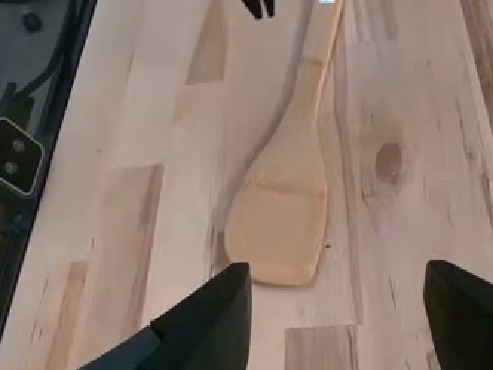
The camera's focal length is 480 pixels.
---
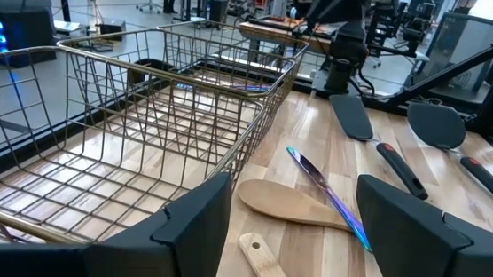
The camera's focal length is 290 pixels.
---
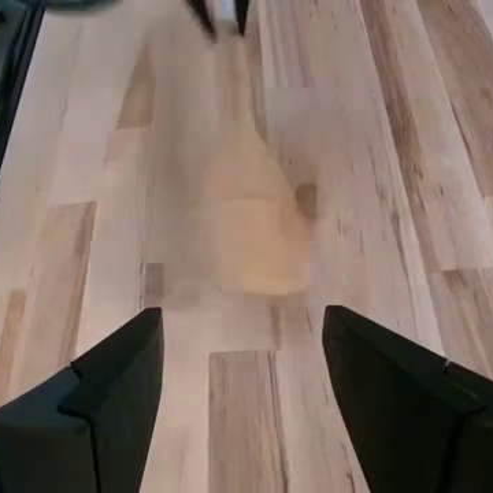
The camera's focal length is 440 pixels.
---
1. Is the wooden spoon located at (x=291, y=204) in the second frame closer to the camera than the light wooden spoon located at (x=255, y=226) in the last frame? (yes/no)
no
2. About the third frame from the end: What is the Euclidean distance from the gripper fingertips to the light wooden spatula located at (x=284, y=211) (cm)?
19.4
